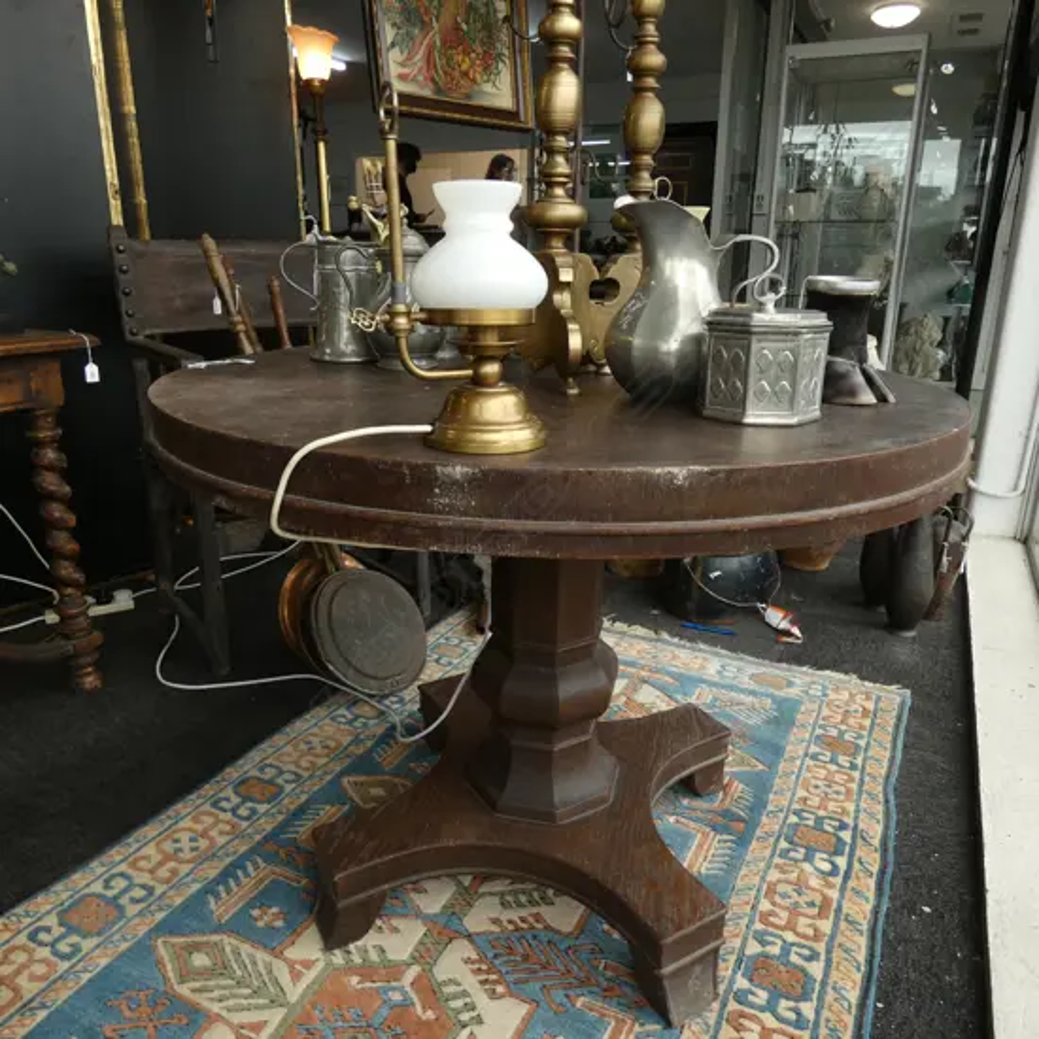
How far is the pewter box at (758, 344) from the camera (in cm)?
99.7
